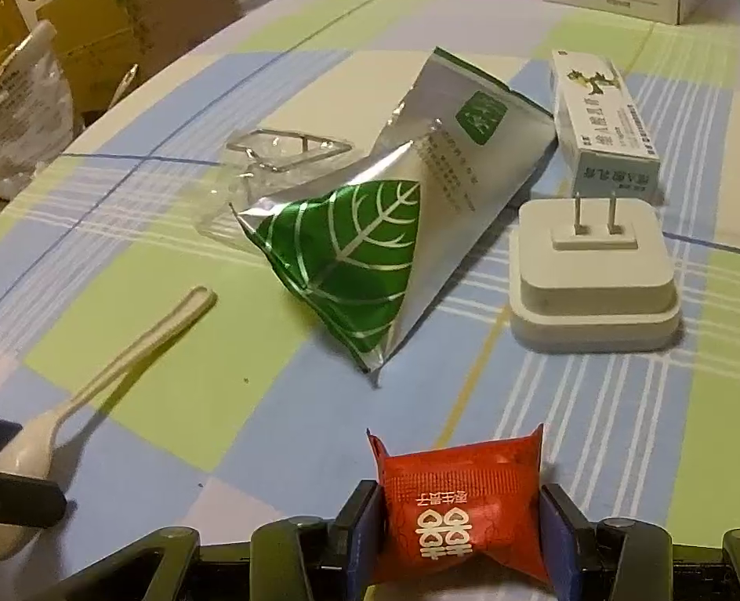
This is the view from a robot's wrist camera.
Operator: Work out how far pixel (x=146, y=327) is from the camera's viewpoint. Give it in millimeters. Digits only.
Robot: 261
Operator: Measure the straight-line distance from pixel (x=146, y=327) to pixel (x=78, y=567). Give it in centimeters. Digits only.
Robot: 11.7
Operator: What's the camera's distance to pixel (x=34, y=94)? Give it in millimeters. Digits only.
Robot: 982
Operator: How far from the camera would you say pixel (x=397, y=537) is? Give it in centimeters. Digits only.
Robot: 12.6
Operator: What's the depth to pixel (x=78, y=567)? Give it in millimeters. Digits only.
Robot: 177
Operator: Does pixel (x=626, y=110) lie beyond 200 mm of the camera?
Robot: yep
